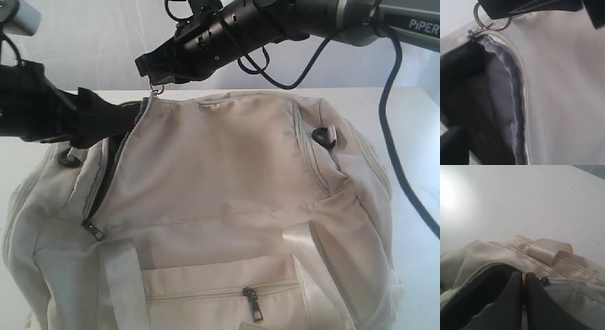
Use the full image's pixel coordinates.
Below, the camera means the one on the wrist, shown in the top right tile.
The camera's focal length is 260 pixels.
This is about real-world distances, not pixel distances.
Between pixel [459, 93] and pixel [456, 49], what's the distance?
8.3 cm.
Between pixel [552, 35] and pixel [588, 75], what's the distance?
7.2 cm.
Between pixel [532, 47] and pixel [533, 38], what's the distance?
1.2 cm.
